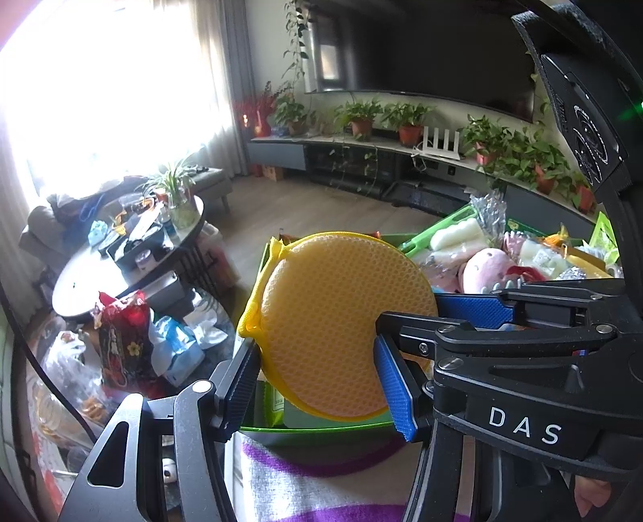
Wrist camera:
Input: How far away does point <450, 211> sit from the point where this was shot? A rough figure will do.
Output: 1.22 metres
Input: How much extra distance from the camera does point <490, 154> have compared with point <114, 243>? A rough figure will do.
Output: 0.38 metres
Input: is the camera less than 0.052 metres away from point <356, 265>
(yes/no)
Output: no
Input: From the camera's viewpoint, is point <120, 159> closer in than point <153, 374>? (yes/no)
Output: no
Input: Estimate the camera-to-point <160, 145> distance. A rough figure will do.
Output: 1.58 metres
